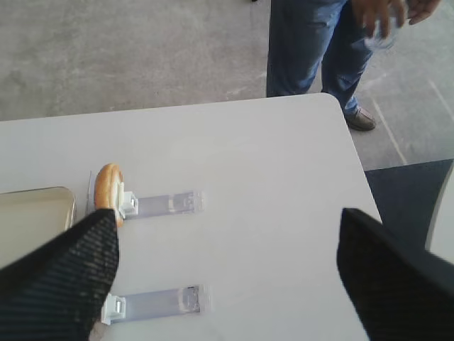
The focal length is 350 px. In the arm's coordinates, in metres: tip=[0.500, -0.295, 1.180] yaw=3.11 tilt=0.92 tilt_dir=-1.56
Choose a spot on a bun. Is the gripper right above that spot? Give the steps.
Bun: at (109, 179)
Where the gripper would land: (239, 333)
Gap right in the picture: about -0.177 m
Gap up in the picture: about 0.183 m
Picture right, in the arm's axes = (cos(yaw), sin(yaw)) = (cos(3.11), sin(3.11)) = (-1.000, 0.032)
Picture up, in the arm's axes = (-sin(yaw), cos(yaw)) = (-0.032, -1.000)
Move = gap right * picture right + gap up * picture up = -0.177 * (-1.000, 0.032) + 0.183 * (-0.032, -1.000) = (0.171, -0.189) m
New position = tip + move = (0.500, -0.295) + (0.171, -0.189) = (0.671, -0.484) m
Distance to move = sqrt(0.171^2 + (-0.189)^2) = 0.255 m
Lined up (within 0.02 m)? 0.255 >= 0.02, so no
